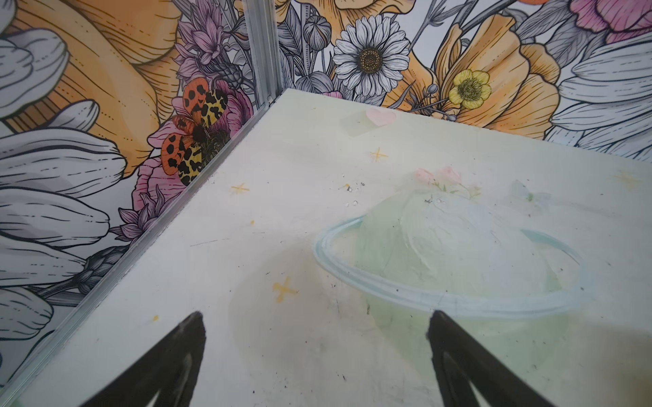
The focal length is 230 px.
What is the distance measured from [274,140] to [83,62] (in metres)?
0.210

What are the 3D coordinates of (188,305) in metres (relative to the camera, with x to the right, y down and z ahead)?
(-0.118, 0.092, 0.207)

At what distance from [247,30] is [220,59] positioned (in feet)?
0.284

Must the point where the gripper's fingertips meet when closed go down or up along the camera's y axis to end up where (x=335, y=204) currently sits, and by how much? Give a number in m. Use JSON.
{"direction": "up", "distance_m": 0.043}

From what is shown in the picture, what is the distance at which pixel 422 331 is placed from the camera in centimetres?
19.6

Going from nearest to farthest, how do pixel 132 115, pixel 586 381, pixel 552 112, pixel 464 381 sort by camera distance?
pixel 464 381 < pixel 586 381 < pixel 132 115 < pixel 552 112

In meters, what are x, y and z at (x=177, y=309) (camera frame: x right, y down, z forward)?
(-0.127, 0.095, 0.205)

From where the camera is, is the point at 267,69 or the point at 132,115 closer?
the point at 132,115

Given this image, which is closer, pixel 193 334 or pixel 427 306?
pixel 193 334

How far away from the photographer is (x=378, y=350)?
0.613 ft

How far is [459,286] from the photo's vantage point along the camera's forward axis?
219 millimetres

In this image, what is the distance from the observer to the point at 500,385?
0.062 metres

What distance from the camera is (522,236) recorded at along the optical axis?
0.832 ft

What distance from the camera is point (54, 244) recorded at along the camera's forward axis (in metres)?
0.213

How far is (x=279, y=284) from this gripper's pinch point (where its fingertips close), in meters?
0.134

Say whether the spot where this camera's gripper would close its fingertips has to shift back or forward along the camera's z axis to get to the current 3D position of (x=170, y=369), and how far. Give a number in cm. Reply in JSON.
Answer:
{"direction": "back", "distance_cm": 2.2}

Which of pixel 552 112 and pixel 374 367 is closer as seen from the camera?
pixel 374 367

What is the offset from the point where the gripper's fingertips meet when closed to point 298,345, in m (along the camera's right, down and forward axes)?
(-0.016, 0.063, 0.095)

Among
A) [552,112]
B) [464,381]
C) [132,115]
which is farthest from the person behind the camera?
[552,112]

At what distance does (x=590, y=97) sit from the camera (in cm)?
32.7

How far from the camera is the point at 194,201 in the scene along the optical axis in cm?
27.9

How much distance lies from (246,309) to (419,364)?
5.89 inches

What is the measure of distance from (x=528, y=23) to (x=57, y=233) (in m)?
0.585

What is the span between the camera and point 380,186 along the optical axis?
29.9 cm

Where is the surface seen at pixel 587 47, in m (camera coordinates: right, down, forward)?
(0.350, -0.181, 0.297)

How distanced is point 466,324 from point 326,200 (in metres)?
0.177

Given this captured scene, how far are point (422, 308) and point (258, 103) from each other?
0.433 m
